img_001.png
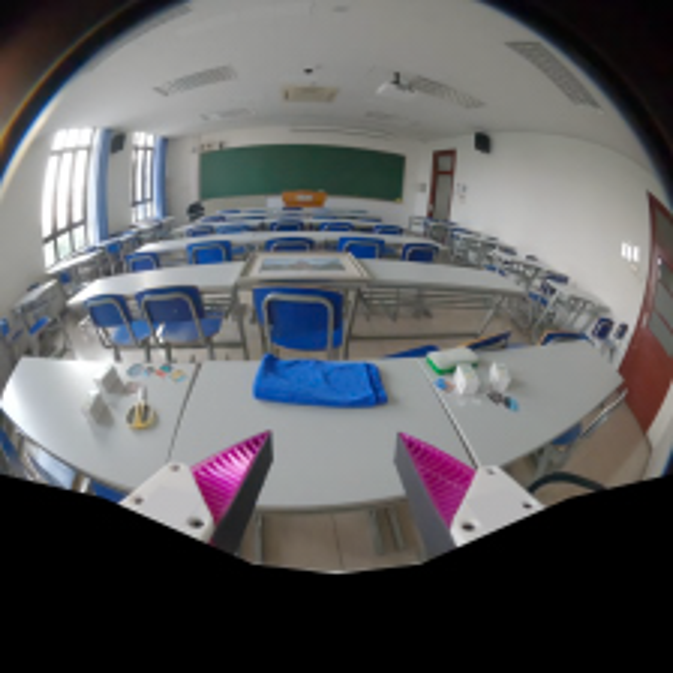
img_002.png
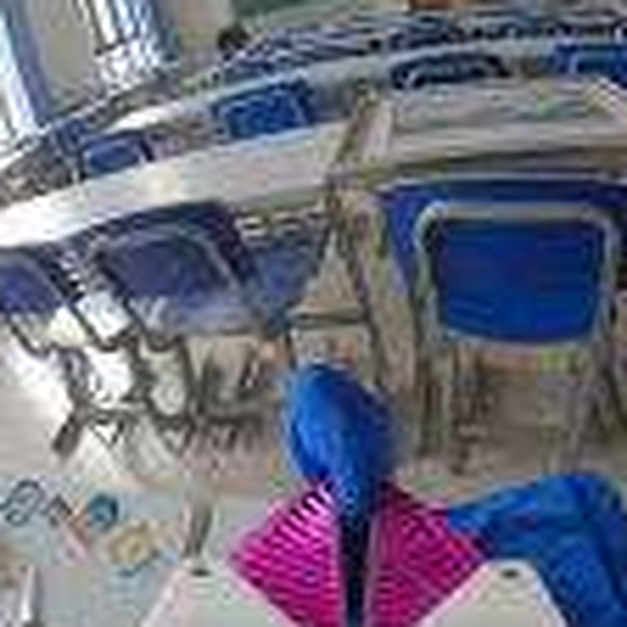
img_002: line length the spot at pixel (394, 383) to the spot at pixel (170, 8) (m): 6.691
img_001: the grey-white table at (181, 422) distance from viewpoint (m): 0.473
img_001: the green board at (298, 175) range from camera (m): 5.814
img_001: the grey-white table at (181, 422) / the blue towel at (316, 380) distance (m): 0.332
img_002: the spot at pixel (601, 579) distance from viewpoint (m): 0.207
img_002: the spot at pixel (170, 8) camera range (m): 5.796
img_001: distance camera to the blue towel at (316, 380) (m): 0.617
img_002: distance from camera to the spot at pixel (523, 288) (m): 0.720
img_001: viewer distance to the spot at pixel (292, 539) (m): 0.865
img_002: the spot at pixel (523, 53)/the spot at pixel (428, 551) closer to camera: spot at pixel (428, 551)
